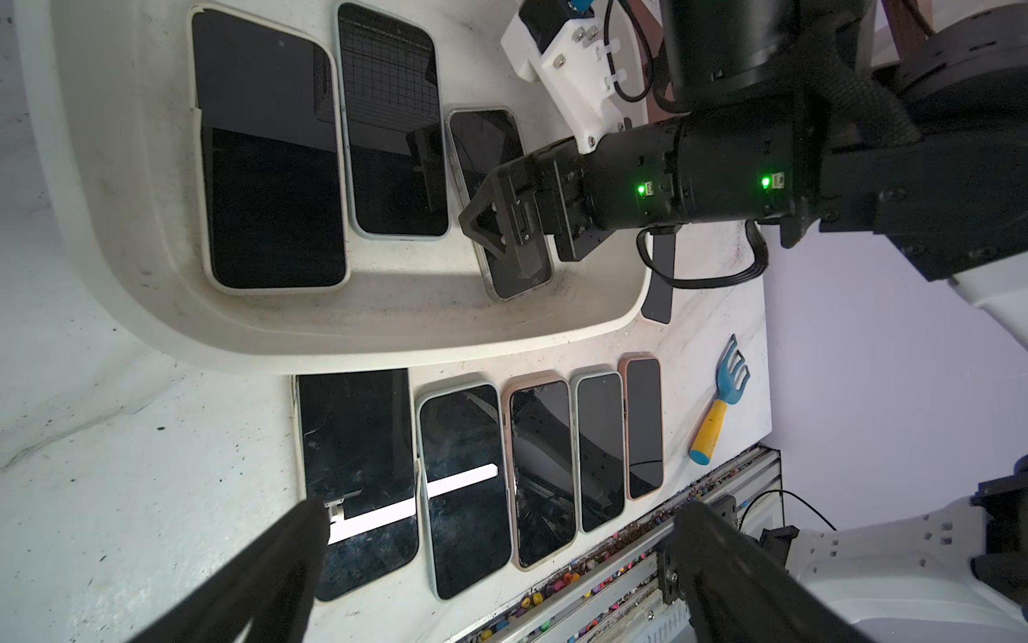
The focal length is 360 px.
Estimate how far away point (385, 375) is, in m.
0.25
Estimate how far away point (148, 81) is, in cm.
19.3
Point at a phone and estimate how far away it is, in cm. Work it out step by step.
Pixel: (387, 52)
Endpoints: (343, 123), (441, 117)
Size in pixels = √((441 - 343)² + (123 - 117)²) = 98 px
Real size ≈ 7.4 cm
Distance = focal length · real size / size in pixels = 360 · 7.4 / 98 = 27.2 cm
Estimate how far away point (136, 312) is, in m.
0.13
